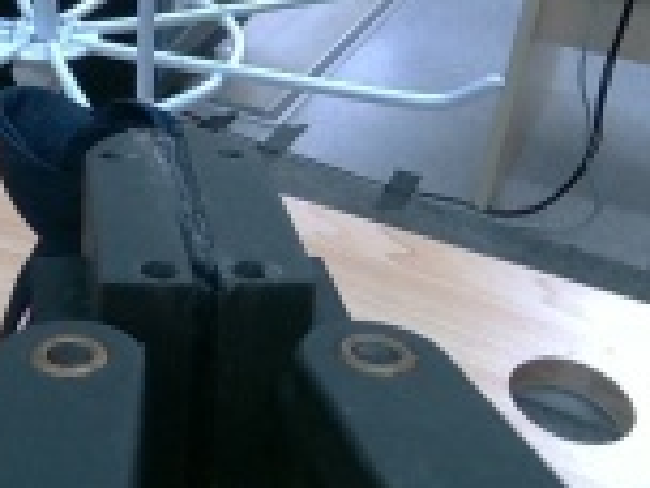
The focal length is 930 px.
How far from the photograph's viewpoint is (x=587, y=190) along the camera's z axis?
1.84 meters

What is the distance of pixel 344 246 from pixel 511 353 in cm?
9.9

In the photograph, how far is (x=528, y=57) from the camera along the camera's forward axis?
5.117ft

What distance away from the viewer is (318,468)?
0.242 ft

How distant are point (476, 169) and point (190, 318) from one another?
1769 millimetres

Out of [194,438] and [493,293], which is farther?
[493,293]

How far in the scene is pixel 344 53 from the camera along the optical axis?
2.16m

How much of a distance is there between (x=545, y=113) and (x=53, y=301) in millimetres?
1895

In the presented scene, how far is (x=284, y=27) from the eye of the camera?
224.4 cm

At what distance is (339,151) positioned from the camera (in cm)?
182.6

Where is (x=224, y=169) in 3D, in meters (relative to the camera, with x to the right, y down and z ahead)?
(-0.011, -0.008, 0.103)

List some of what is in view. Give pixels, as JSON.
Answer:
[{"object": "dark strap", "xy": [40, 164]}]

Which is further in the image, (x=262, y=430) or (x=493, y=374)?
(x=493, y=374)

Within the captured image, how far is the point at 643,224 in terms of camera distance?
1.77 m

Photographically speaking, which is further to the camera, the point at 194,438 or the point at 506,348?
the point at 506,348

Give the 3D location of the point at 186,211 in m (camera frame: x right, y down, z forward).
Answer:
(-0.014, -0.003, 0.093)

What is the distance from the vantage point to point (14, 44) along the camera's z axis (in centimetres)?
21.0
